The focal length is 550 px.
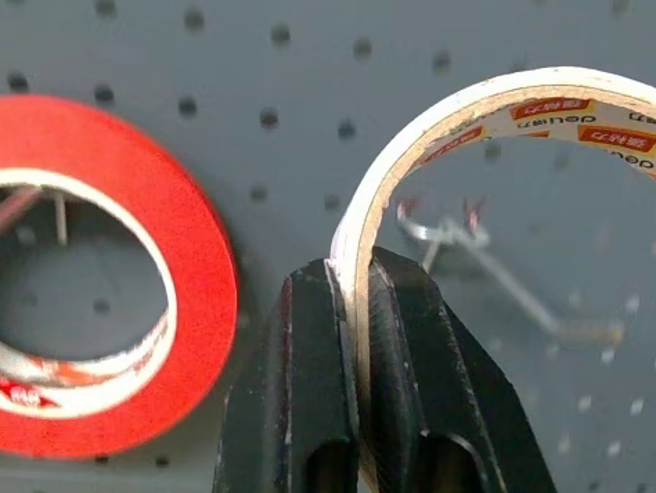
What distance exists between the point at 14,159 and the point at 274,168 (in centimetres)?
7.5

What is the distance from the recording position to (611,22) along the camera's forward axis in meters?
0.17

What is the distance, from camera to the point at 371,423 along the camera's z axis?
77 mm

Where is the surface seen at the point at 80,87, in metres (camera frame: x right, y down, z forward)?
(-0.073, -0.047, 0.157)

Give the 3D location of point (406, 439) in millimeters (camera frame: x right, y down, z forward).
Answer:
(9, 22, 63)

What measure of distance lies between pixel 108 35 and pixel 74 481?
175 millimetres

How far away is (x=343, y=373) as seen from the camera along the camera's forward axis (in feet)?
0.22

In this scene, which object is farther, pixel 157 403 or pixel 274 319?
pixel 157 403

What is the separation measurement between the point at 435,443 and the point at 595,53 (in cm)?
15.8

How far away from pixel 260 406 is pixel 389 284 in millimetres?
25

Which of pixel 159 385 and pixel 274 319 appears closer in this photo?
pixel 274 319

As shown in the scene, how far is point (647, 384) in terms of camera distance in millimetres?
225

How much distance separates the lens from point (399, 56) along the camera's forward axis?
16.5 centimetres

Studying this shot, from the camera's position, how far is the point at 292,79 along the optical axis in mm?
163

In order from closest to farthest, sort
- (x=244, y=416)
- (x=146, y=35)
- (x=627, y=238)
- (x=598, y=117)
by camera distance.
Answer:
(x=244, y=416), (x=598, y=117), (x=146, y=35), (x=627, y=238)

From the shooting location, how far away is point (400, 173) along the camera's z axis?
8.6 centimetres

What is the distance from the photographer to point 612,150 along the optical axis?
0.380ft

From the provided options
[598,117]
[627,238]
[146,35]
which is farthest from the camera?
[627,238]

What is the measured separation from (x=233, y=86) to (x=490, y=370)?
0.12 m

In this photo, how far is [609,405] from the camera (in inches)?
8.96

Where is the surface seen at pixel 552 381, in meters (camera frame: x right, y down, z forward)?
(0.087, 0.053, 0.217)

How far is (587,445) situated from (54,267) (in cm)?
22.1

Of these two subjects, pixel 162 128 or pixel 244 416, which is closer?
pixel 244 416
